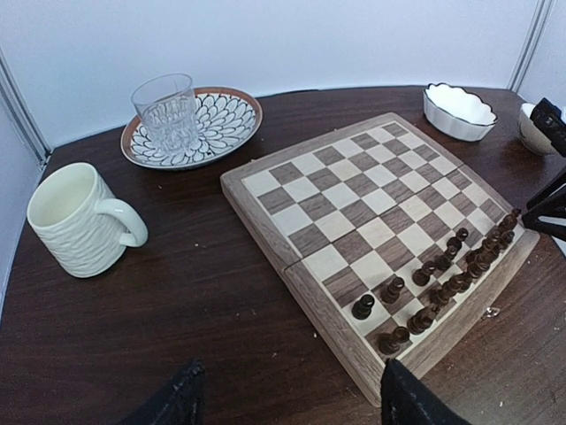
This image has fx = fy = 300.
more distant: the spot at pixel x=449, y=91 or the spot at pixel x=144, y=292	the spot at pixel x=449, y=91
more distant: the spot at pixel x=78, y=145 or the spot at pixel x=202, y=278	the spot at pixel x=78, y=145
more distant: the spot at pixel x=109, y=350 or the spot at pixel x=393, y=172	the spot at pixel x=393, y=172
camera-to-spot at pixel x=390, y=312 distance	23.3 cm
Euclidean distance the spot at pixel x=202, y=278 to the spot at pixel x=78, y=145	38.0 cm
d(the spot at pixel x=449, y=91, the spot at pixel x=390, y=312)	45.6 cm
